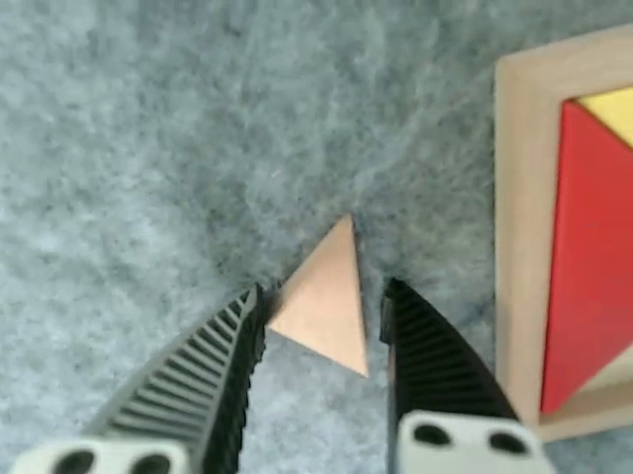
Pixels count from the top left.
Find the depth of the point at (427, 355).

3.8 in.

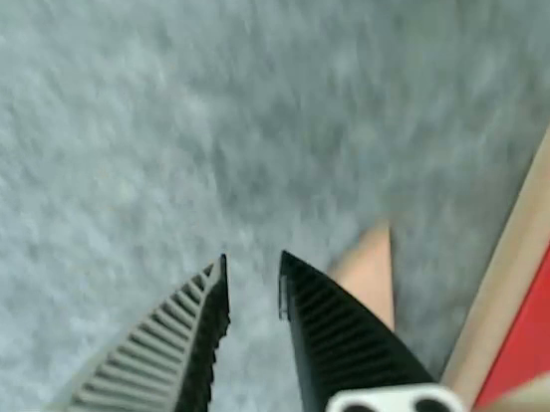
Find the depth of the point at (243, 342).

6.2 in.

